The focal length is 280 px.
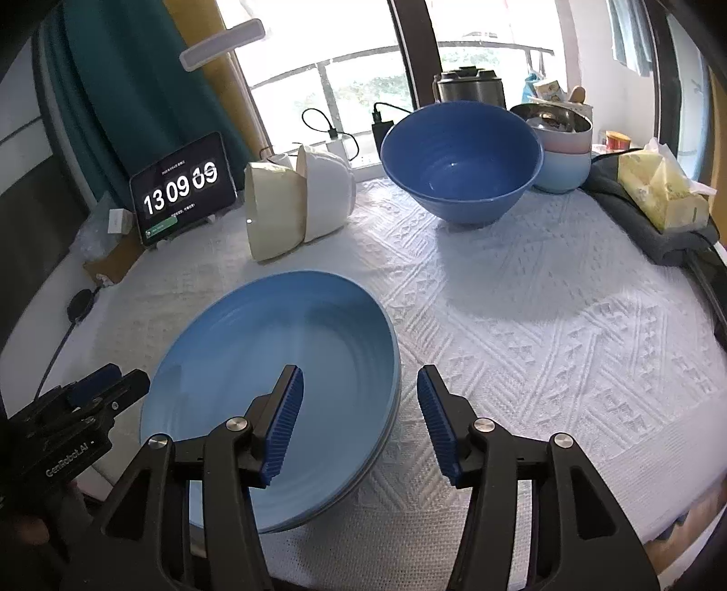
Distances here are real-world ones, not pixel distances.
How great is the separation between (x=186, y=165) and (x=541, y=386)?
2.110 feet

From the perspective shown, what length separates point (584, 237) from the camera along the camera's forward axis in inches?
8.76

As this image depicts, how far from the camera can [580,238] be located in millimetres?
223

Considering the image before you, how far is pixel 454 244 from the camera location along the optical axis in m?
0.268

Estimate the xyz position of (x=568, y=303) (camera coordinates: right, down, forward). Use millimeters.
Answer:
(170, 5, 182)

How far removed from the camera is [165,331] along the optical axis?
0.933 feet

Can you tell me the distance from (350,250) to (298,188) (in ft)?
0.287

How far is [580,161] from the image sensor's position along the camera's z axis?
223 millimetres

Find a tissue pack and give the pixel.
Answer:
(659, 191)

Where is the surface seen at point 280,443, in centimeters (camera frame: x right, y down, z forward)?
(-2.6, 4.9, 8.2)

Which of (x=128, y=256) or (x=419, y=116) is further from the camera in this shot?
(x=128, y=256)

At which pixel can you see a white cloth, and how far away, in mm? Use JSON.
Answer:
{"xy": [545, 318], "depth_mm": 181}

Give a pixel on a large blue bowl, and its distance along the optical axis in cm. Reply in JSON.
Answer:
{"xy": [461, 159], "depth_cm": 28.8}

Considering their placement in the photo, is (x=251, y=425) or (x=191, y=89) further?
(x=191, y=89)

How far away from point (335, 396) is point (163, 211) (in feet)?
1.770

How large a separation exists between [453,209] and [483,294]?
0.251 ft

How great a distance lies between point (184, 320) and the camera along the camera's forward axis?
0.947 ft

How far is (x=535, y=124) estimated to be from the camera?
0.266m

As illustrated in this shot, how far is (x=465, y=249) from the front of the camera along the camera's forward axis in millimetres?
259
